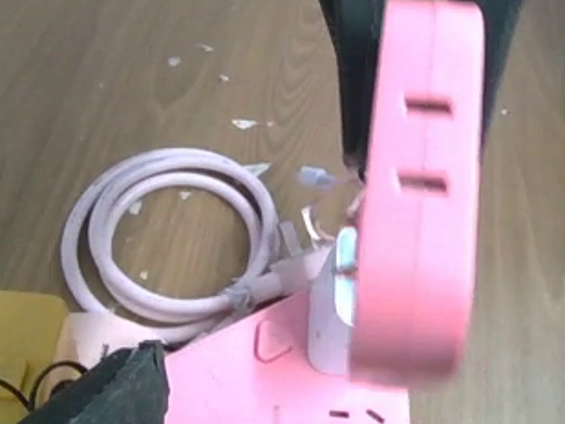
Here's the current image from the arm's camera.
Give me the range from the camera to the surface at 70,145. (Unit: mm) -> 395 millimetres.
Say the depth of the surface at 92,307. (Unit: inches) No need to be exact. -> 13 inches.
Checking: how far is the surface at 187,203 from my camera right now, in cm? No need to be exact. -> 38 centimetres.
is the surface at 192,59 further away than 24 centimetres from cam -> Yep.
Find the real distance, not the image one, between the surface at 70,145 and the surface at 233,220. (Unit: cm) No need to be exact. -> 10 centimetres.
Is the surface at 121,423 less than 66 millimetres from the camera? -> Nope.
